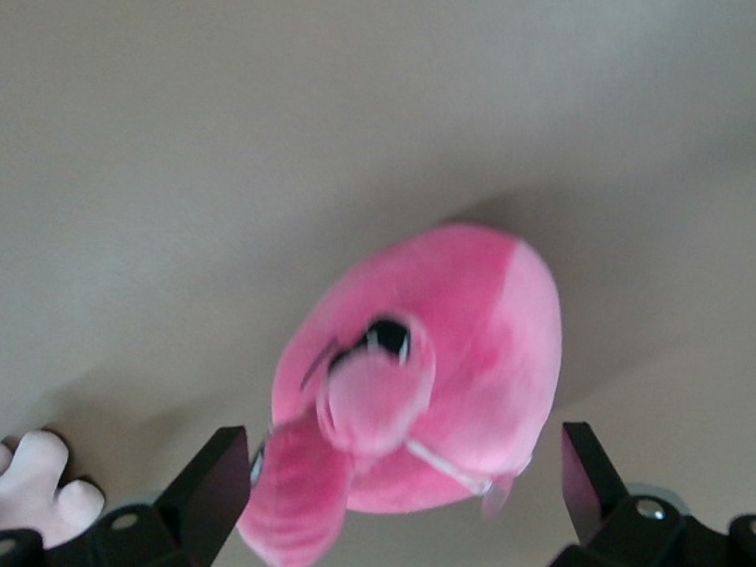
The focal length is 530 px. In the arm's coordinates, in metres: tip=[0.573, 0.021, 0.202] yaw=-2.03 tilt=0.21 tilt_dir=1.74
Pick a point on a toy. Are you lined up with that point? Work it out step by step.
Toy: at (415, 385)
Where the gripper would land: (424, 383)
Error right in the image: about -0.004 m
Error up in the image: about 0.000 m
Image right, in the arm's axes = (cos(yaw), sin(yaw)) = (cos(-2.03), sin(-2.03)) = (-0.443, -0.896)
Image up, in the arm's axes = (-sin(yaw), cos(yaw)) = (0.896, -0.443)
Move = error right * image right + error up * image up = -0.004 * (-0.443, -0.896) + 0.000 * (0.896, -0.443) = (0.002, 0.004) m
Target = tip + move = (0.573, 0.021) + (0.002, 0.004) = (0.575, 0.025) m
Distance to move = sqrt(0.002^2 + 0.004^2) = 0.004 m
Lined up (within 0.02 m)? 0.004 < 0.02, so yes
